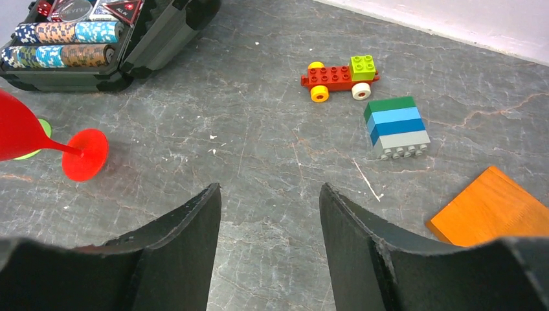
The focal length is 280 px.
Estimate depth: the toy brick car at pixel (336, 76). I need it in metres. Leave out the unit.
0.423
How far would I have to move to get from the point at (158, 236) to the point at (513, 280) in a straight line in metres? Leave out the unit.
0.077
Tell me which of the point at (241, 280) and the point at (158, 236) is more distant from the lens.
point at (241, 280)
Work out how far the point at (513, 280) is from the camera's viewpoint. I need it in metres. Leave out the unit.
0.034
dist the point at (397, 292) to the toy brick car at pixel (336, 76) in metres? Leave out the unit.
0.398
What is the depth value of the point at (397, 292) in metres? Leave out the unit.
0.062
